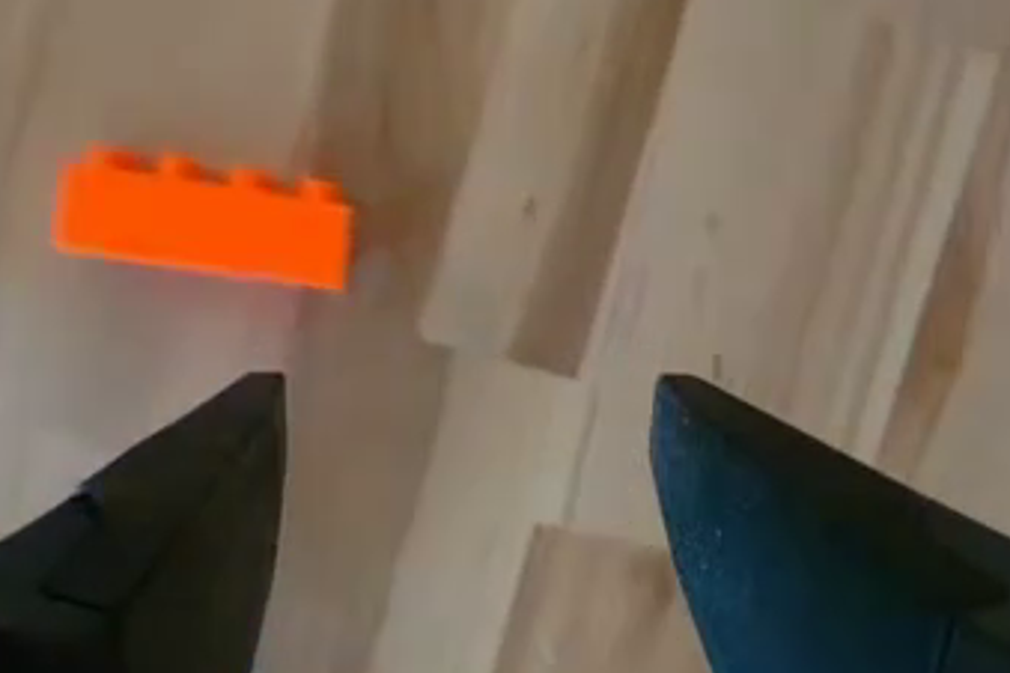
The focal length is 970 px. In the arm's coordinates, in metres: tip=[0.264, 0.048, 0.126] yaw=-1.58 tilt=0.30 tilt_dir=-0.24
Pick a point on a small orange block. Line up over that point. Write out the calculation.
Small orange block: at (242, 227)
Spot straight below the gripper: (400, 297)
Gap right in the picture ≈ -0.037 m
Gap up in the picture ≈ 0.019 m
Picture right, in the arm's axes = (cos(yaw), sin(yaw)) = (cos(-1.58), sin(-1.58)) = (-0.009, -1.000)
Picture up, in the arm's axes = (-sin(yaw), cos(yaw)) = (1.000, -0.009)
Move = gap right × picture right + gap up × picture up = -0.037 × (-0.009, -1.000) + 0.019 × (1.000, -0.009) = (0.019, 0.037) m
New position = tip + move = (0.264, 0.048) + (0.019, 0.037) = (0.283, 0.085) m
Distance to move = √(0.019² + 0.037²) = 0.042 m
Lined up before moving (within 0.02 m)? 0.042 ≥ 0.02, so no
